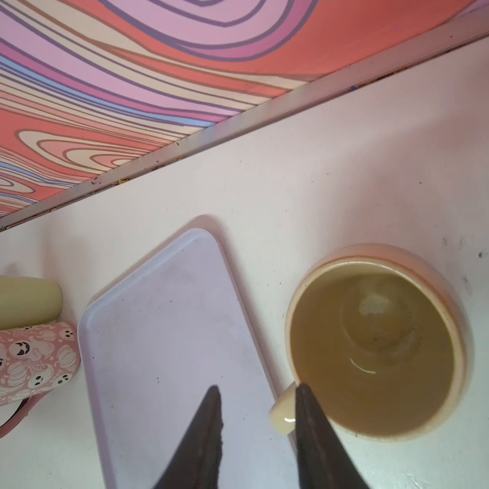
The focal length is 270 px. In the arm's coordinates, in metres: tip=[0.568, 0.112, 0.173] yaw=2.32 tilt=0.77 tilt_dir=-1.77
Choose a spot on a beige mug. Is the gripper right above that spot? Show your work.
Beige mug: at (373, 351)
Going straight down, the gripper lands at: (342, 331)
Gap right in the picture ≈ 0.024 m
Gap up in the picture ≈ -0.012 m
Picture right, in the arm's axes = (cos(yaw), sin(yaw)) = (cos(2.32), sin(2.32)) = (-0.681, 0.732)
Picture up, in the arm's axes = (-sin(yaw), cos(yaw)) = (-0.732, -0.681)
Move = gap right × picture right + gap up × picture up = 0.024 × (-0.681, 0.732) + (-0.012) × (-0.732, -0.681) = (-0.008, 0.026) m
Goal = tip + move = (0.568, 0.112) + (-0.008, 0.026) = (0.560, 0.138) m
Length of the move = √((-0.008)² + 0.026²) = 0.027 m
Lined up (within 0.02 m)? 0.027 ≥ 0.02, so no
